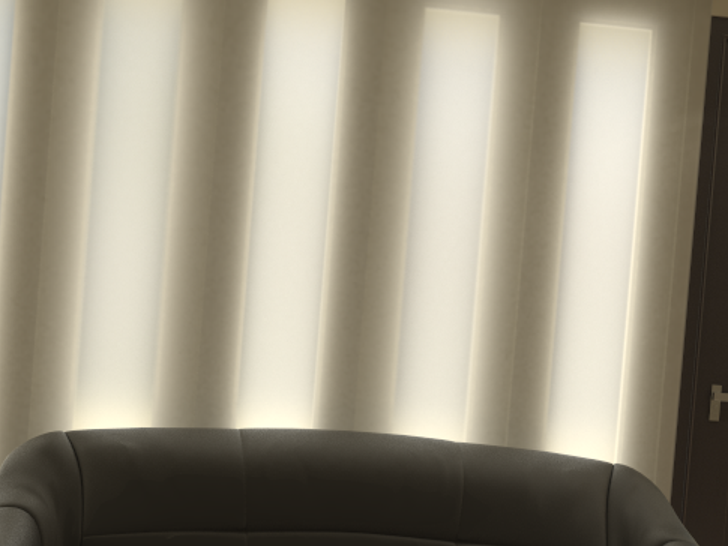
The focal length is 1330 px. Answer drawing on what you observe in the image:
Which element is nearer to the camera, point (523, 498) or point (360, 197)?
point (523, 498)

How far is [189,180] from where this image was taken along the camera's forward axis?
451 cm

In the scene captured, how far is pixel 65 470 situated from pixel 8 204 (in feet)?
3.04

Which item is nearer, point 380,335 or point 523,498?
point 523,498

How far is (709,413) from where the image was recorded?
16.0 feet

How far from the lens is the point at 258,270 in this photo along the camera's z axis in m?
4.55

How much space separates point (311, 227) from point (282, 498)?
968 millimetres

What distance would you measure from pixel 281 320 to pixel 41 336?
81 centimetres

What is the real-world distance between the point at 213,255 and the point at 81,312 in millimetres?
484

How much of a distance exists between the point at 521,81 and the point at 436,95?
309 mm

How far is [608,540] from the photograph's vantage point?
434 cm

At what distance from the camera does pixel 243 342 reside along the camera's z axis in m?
4.55

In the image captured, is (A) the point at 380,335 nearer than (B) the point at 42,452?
No

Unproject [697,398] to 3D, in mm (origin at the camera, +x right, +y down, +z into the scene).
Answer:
(1209, 456, 4854)

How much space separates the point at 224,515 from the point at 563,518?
3.60 ft

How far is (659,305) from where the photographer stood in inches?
188

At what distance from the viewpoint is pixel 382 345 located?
4622 mm

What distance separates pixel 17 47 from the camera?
4.41 m

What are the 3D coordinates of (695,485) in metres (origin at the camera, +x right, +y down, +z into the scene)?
(1.21, 0.77, 4.86)

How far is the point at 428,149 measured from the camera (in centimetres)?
464

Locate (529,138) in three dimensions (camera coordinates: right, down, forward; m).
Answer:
(0.58, -0.47, 4.70)
